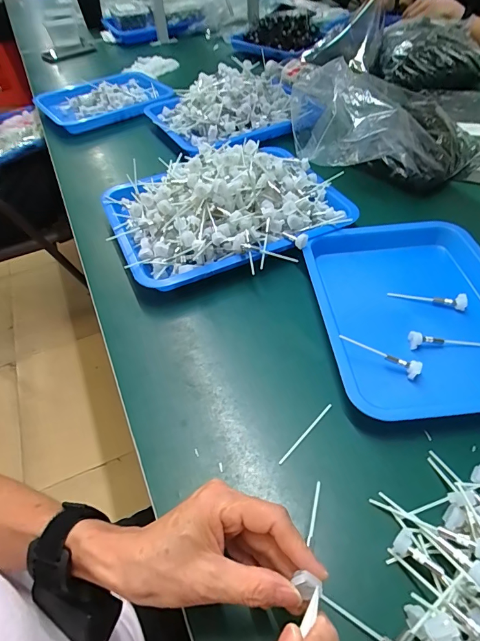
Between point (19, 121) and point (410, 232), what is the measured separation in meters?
1.311

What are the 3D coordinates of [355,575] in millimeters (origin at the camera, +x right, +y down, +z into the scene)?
(88, 195, 293)

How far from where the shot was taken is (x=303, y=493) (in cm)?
33.3

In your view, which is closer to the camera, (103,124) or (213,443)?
(213,443)

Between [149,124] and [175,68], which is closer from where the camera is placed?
[149,124]

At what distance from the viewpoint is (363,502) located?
12.91 inches

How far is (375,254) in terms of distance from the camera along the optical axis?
543 mm

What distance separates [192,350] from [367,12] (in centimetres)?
105.9

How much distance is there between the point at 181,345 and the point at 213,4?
1.510 metres

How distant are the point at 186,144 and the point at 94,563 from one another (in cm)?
74.6

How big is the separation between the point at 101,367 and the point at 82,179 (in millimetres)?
790

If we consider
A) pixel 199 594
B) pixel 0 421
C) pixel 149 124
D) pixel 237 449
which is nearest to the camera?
pixel 199 594

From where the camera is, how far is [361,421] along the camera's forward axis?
374mm

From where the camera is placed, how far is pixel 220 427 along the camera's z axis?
0.376m

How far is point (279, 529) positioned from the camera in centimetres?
24.0

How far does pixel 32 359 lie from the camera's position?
4.646 ft

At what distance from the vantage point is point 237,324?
0.471 metres

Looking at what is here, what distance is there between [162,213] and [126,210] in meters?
0.077

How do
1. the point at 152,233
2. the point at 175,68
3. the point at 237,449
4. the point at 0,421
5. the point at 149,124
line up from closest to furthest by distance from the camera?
the point at 237,449 → the point at 152,233 → the point at 149,124 → the point at 175,68 → the point at 0,421

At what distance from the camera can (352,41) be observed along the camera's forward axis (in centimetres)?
99.9

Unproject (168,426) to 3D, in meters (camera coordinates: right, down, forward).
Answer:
(-0.071, 0.105, 0.381)

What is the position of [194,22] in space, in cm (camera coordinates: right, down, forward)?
(-16.3, -106.4, 137.3)

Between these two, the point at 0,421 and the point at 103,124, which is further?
the point at 0,421
